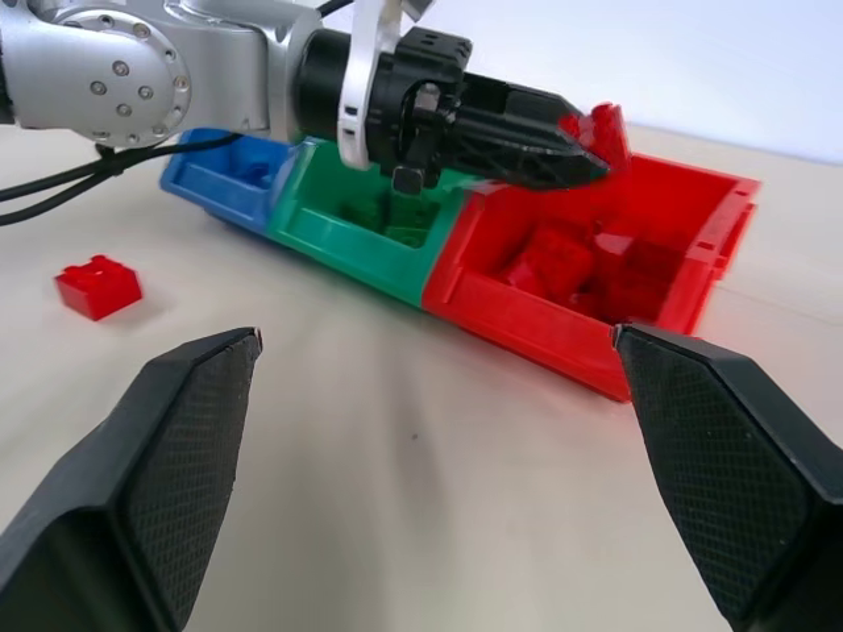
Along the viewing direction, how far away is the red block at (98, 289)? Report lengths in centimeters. 28 centimeters
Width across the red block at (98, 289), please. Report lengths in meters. 0.04 meters
